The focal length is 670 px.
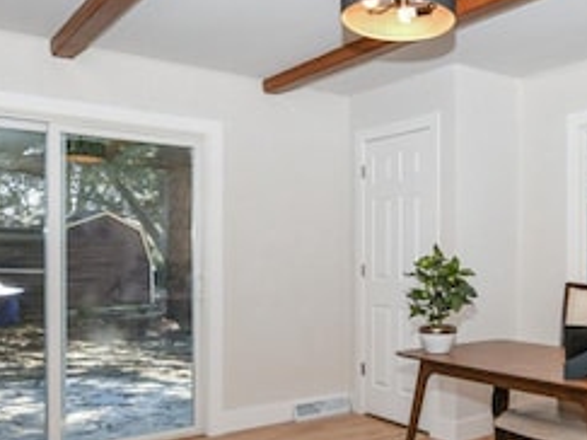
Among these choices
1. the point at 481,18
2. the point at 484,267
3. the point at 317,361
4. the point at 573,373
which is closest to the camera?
the point at 573,373

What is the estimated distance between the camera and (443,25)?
2.34 m

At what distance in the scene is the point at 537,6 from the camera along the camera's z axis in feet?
10.1

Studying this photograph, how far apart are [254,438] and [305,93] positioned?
2345mm

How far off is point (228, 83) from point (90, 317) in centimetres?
167

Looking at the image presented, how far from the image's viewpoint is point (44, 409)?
4.13 meters

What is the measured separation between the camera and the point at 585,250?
3785 millimetres

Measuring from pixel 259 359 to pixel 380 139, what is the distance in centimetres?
170

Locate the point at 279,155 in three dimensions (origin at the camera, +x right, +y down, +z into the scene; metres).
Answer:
(-0.05, -0.43, 4.77)

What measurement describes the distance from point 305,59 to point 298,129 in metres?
0.75

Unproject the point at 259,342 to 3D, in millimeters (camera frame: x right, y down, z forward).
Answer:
(-186, 824, 4613)

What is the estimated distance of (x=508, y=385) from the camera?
7.55ft

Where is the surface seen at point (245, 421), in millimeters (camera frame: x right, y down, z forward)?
(-276, 1320, 4478)

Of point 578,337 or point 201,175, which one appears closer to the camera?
point 578,337

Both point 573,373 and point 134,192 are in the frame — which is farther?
point 134,192

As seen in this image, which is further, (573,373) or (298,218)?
(298,218)

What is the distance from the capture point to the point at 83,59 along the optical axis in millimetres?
4265

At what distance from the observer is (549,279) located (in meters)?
3.97

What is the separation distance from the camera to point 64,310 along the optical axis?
4170 millimetres

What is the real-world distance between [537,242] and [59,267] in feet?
9.24

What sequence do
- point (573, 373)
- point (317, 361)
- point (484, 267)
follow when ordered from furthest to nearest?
1. point (317, 361)
2. point (484, 267)
3. point (573, 373)

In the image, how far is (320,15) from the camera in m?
3.44

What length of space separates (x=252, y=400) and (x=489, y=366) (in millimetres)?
2367
